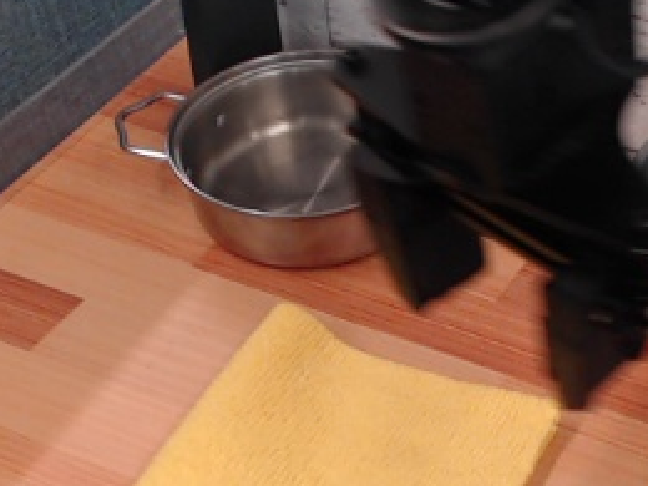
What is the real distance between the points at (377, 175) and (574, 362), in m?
0.066
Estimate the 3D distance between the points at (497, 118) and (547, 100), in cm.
1.5
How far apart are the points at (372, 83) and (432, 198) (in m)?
0.040
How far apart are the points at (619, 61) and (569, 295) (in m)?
0.053
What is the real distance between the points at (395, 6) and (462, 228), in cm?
10.2
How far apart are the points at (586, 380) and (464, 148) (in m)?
0.064
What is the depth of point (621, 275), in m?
0.333
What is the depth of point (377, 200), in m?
0.371
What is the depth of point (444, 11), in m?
0.299
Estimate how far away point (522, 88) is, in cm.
31.3
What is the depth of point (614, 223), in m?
0.322
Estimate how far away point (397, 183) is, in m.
0.366
